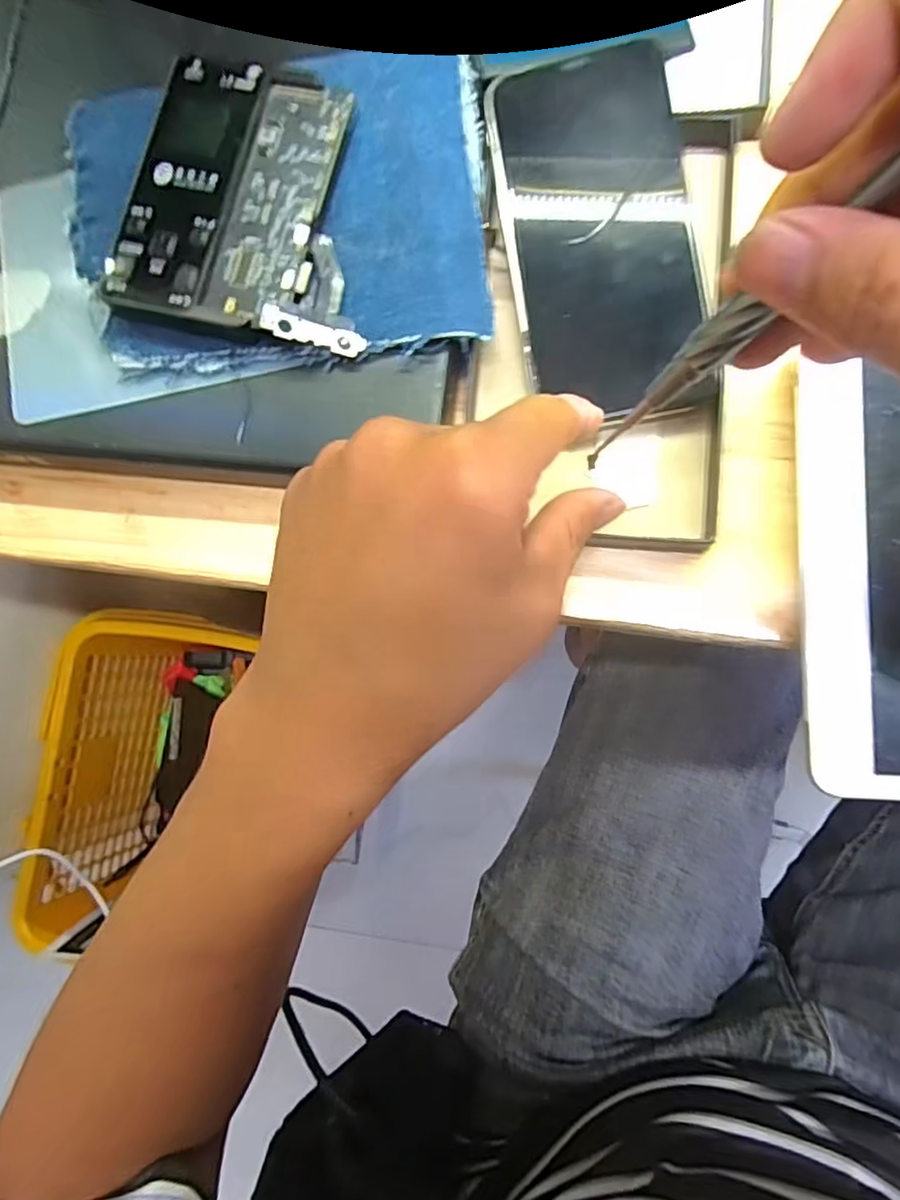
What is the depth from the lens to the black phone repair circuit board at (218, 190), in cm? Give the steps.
Edges: (231, 61), (231, 333)
Physical size across the view ≈ 10.3 cm
Size in the image = 333 − 61 = 272 px
Focal length ≈ 600 px
Depth = focal length × physical size ÷ size in the image = 600 × 10.3 ÷ 272 = 22.7 cm
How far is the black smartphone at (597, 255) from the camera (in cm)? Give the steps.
Edges: (554, 61), (624, 416)
Physical size across the view ≈ 13.8 cm
Size in the image = √((624 − 554)² + (416 − 61)²) = 362 px
Depth = focal length × physical size ÷ size in the image = 600 × 13.8 ÷ 362 = 22.9 cm
